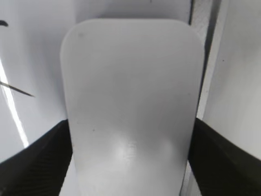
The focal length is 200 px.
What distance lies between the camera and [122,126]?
0.103m

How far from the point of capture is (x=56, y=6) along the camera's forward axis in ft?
0.342

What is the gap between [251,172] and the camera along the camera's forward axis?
0.220ft

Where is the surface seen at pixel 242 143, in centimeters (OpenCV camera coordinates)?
(8.8, 4.2, 15.9)

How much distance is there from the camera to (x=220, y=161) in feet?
0.266

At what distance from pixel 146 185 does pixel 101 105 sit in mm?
59

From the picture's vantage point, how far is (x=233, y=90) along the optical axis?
0.138m

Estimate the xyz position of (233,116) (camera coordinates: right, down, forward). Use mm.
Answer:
(75, 19, 148)

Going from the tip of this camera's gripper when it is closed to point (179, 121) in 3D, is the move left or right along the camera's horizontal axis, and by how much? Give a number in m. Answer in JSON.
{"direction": "right", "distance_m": 0.026}

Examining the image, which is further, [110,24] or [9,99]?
[9,99]

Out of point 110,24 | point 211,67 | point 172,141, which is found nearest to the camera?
point 110,24

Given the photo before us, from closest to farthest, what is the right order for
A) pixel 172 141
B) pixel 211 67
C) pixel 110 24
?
1. pixel 110 24
2. pixel 172 141
3. pixel 211 67

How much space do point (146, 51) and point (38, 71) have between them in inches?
2.83

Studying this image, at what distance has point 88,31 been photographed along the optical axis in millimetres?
84

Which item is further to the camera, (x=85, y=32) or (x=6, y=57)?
(x=6, y=57)

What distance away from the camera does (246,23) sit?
118 mm

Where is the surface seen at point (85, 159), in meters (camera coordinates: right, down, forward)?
(-0.026, 0.039, 0.112)

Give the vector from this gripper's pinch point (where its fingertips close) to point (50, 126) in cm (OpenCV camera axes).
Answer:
(-5.5, 0.0, 1.9)

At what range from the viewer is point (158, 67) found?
90 millimetres

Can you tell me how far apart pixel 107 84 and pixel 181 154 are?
2.24 inches

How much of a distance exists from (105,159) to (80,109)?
33mm

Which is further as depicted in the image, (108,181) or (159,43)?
(108,181)

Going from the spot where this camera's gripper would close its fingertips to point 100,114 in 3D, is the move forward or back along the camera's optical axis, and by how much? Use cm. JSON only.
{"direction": "back", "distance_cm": 2.1}

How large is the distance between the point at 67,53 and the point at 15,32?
4.5 centimetres

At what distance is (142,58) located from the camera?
0.291 feet

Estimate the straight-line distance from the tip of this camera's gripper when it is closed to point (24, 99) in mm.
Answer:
72

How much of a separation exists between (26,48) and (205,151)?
0.363 ft
